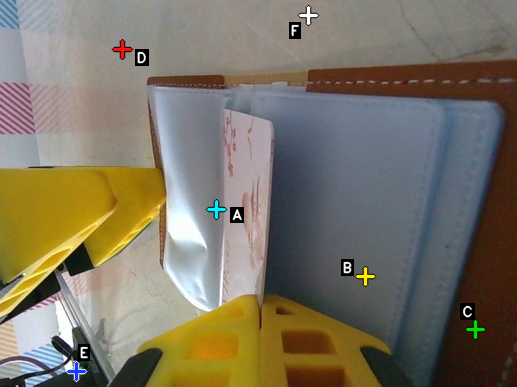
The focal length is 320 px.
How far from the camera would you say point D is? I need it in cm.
19.1cm
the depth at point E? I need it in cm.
39.8cm
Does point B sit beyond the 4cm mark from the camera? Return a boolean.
true
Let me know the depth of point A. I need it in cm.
12.4cm
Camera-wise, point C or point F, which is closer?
point C
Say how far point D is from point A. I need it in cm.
13.3cm
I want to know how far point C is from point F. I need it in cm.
8.6cm
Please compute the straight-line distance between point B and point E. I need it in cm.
45.8cm
